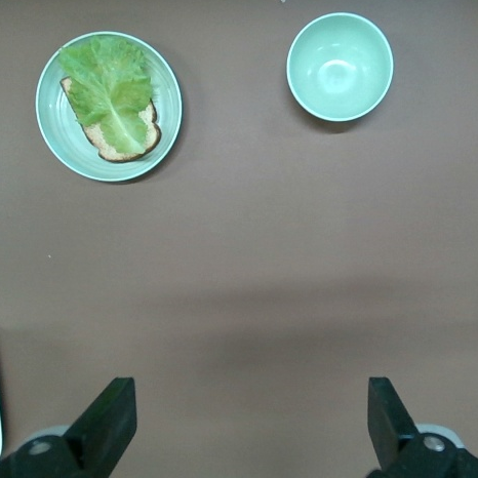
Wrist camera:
Prompt: How far from the camera would you say the green bowl at (340, 63) is, in inches? Leave out the unit.
Response: 21.4

Prompt: In the real world, how wide is the green bowl at (340, 63), in inches? Leave out the unit.
Response: 5.4

